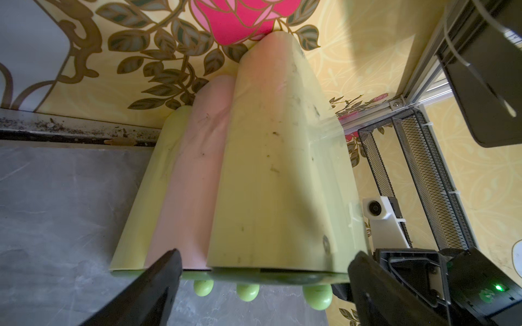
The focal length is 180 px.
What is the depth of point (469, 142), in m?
0.466
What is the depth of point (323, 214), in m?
0.114
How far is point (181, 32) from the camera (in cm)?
15.6
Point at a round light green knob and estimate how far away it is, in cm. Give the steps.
Pixel: (318, 294)
Opposite edges: (305, 298), (332, 297)
Size in the image = sqrt((332 - 305)^2 + (298 - 297)^2) = 27 px
Physical size ≈ 2.2 cm
Depth = focal length * physical size / size in the image = 180 * 2.2 / 27 = 14.7 cm
